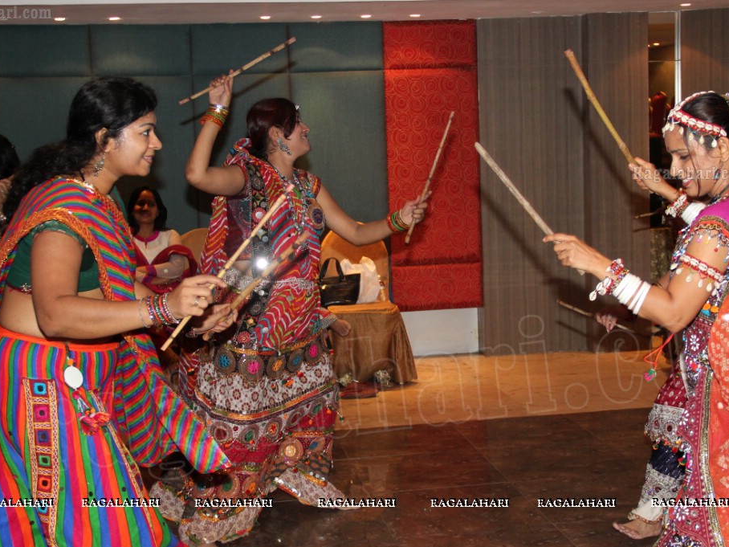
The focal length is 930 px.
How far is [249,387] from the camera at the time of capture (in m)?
3.43

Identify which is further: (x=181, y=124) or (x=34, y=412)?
(x=181, y=124)

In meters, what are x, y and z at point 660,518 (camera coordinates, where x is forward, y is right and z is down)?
(3.24, 1.04, 0.86)

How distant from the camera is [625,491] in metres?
3.74

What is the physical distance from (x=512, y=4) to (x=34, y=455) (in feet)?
14.4

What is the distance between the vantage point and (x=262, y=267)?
3.36 metres

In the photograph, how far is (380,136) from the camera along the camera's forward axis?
6322mm

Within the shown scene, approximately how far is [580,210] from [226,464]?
4.54 metres

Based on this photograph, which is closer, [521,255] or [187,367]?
[187,367]

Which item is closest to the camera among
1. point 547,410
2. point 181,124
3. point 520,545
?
point 520,545

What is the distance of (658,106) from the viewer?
633 cm

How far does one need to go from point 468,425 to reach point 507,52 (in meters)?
2.74

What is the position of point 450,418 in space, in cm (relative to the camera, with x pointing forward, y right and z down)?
(499, 46, 78)

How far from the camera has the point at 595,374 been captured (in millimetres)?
5818

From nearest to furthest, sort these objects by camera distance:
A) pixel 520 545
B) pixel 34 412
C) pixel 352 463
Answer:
pixel 34 412 < pixel 520 545 < pixel 352 463

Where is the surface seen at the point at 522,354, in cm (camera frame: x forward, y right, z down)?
(645, 110, 57)

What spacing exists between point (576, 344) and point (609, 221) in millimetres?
901

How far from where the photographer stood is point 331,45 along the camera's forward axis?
244 inches

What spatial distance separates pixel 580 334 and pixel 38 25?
13.5 ft

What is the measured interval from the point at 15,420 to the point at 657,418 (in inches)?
79.8

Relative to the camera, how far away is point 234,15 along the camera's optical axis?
583 cm

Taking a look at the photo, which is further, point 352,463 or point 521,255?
point 521,255

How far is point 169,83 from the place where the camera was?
610cm
